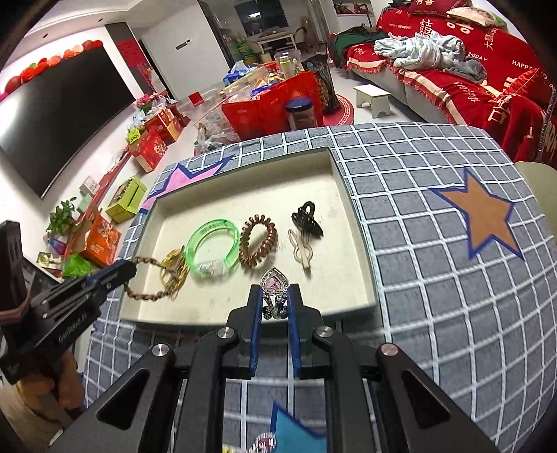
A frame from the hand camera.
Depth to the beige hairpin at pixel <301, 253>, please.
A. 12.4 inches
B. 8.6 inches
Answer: B
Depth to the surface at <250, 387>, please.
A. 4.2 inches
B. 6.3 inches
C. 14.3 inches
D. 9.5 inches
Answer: B
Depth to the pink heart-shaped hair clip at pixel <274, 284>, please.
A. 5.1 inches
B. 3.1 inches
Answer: A
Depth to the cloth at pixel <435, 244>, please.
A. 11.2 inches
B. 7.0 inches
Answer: B
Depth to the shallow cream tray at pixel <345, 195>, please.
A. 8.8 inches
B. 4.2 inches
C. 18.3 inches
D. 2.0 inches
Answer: A
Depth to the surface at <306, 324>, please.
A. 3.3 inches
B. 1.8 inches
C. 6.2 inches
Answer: A
